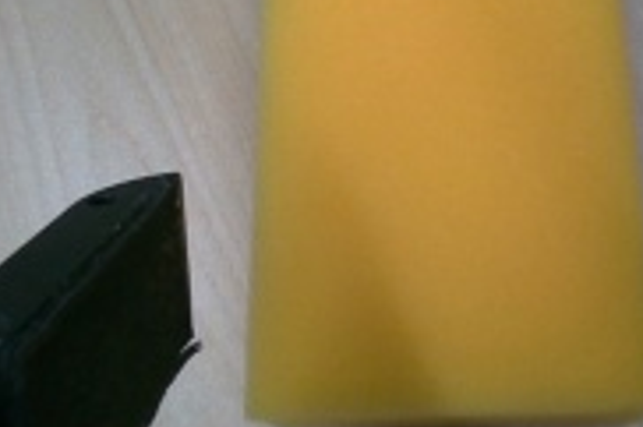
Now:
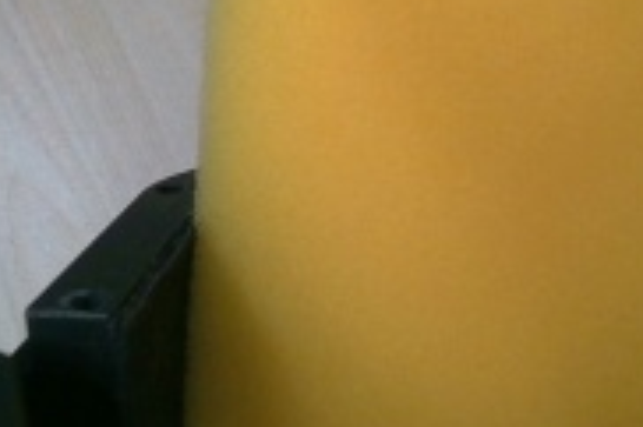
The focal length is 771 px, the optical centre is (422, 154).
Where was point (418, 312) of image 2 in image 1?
out of view
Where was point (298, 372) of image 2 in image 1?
out of view
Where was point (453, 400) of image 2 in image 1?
out of view
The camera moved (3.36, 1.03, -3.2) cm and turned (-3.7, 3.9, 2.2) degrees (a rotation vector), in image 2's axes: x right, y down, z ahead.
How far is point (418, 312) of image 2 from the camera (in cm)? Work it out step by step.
Same point in image 1: out of view, so can't triangulate
Estimated depth ≈ 7.5 cm
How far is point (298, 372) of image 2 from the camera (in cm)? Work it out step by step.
Same point in image 1: out of view, so can't triangulate
Estimated depth ≈ 7.5 cm
